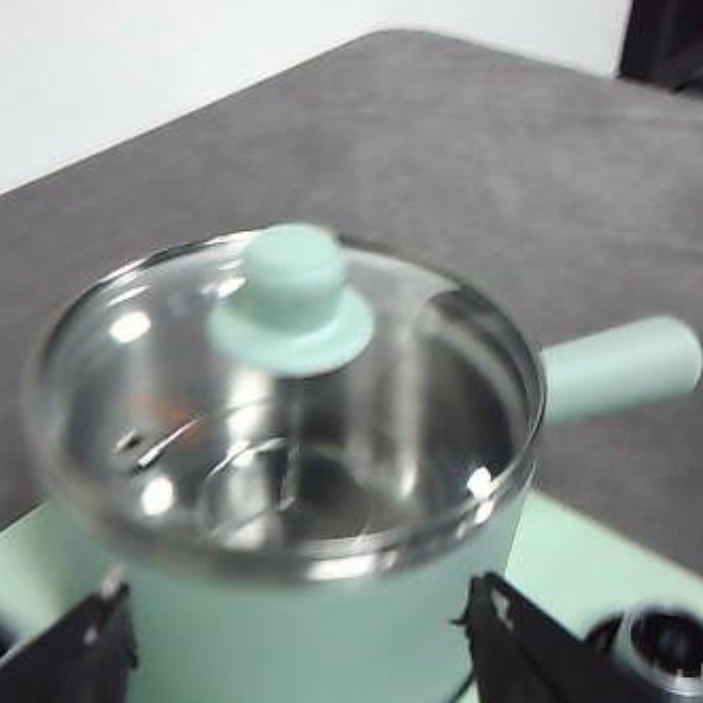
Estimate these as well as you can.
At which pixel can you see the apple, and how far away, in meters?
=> I can't tell, because I don't see any apple.
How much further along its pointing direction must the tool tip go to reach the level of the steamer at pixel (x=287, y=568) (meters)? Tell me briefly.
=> 0.102 metres.
